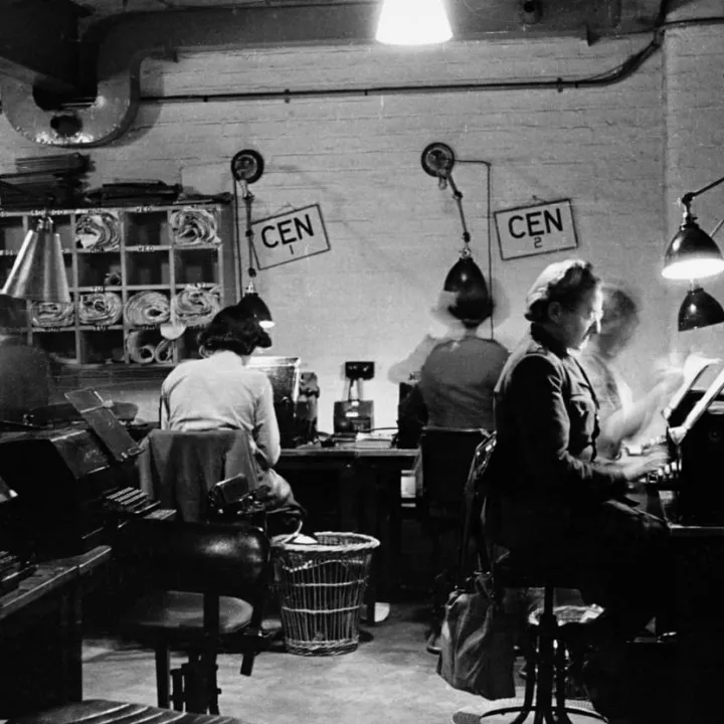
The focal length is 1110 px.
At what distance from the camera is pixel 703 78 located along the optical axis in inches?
274

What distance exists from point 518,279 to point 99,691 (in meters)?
3.96

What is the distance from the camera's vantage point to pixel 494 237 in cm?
737

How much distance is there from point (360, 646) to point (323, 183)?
331cm

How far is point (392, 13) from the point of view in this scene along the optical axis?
360cm

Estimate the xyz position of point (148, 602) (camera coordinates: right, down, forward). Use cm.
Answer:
(-69, 78, 359)

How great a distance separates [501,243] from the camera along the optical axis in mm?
7367

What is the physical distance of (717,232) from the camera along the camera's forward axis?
6.89m

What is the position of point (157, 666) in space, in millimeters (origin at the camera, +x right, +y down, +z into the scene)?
(-629, 934, 3422)

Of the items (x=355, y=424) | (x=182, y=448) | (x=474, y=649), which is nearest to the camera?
(x=474, y=649)

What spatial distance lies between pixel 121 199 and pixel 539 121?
2785mm

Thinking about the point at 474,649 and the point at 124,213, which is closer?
the point at 474,649

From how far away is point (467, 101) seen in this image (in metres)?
7.38

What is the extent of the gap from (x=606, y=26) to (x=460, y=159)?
1.27 metres

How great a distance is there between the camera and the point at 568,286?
3715mm

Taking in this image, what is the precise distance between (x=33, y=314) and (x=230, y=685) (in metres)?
3.54

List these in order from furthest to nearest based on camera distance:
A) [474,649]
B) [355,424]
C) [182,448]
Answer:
[355,424]
[182,448]
[474,649]

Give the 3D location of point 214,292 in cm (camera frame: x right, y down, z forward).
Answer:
(-96, -45, 725)

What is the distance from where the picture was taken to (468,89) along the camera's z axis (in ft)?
24.2

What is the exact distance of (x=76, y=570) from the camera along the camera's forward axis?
2.86 meters

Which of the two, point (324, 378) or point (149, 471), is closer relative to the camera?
point (149, 471)

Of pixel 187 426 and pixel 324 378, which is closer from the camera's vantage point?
pixel 187 426

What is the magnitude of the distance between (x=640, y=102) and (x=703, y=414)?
14.3ft
